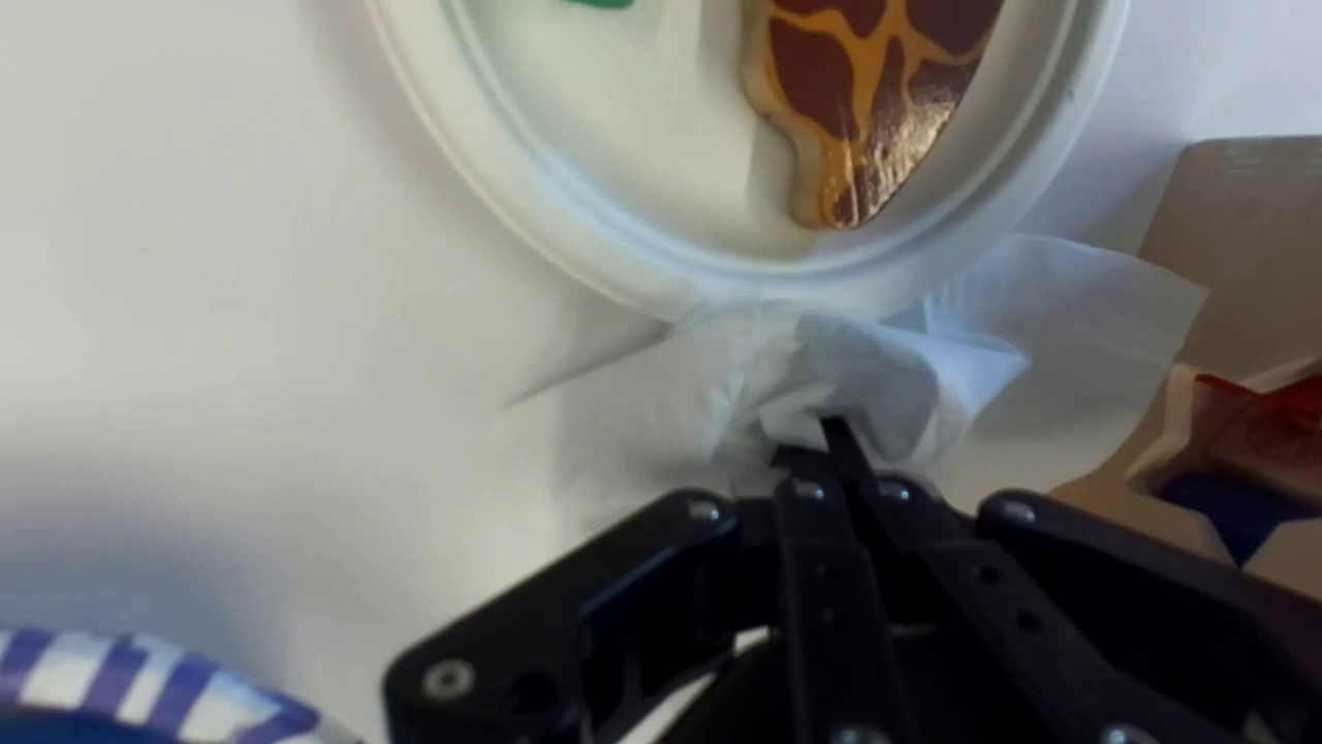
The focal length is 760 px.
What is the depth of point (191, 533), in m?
0.138
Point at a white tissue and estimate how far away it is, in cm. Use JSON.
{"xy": [1058, 323], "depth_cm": 17.2}
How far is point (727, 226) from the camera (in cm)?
15.6
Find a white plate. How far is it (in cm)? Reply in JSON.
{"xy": [599, 130], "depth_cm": 14.3}
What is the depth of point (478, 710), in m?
0.082
